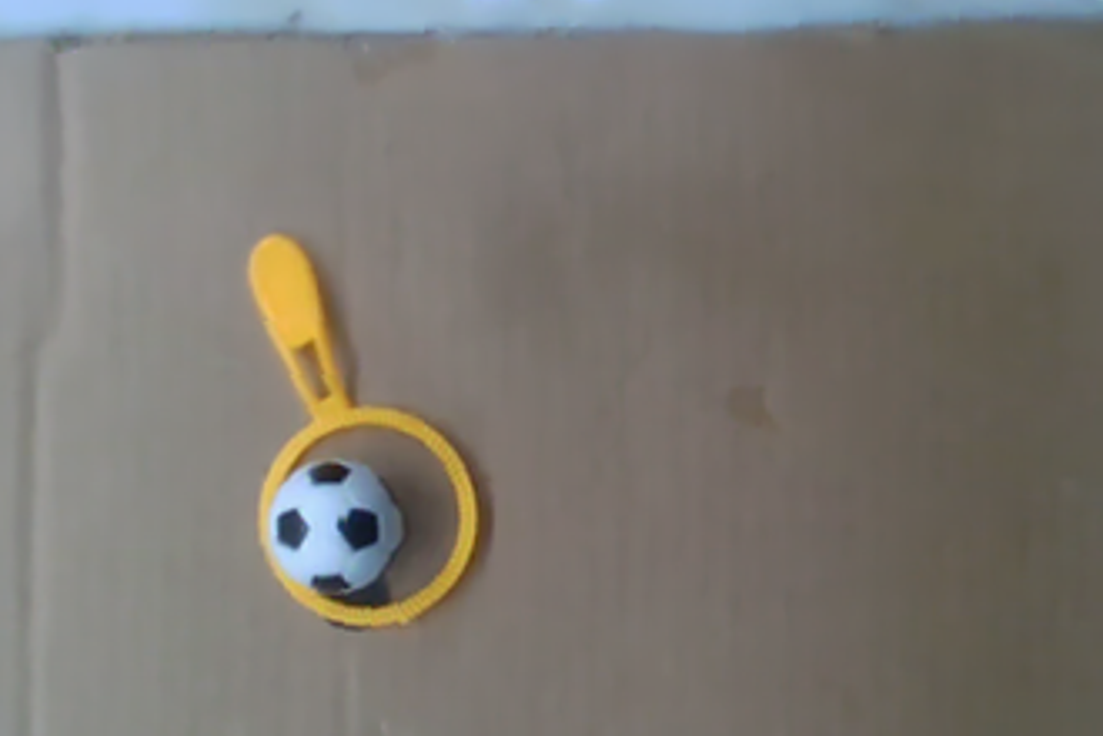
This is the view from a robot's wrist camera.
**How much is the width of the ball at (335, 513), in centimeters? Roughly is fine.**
3 cm

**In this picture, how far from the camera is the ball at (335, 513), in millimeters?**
384 mm

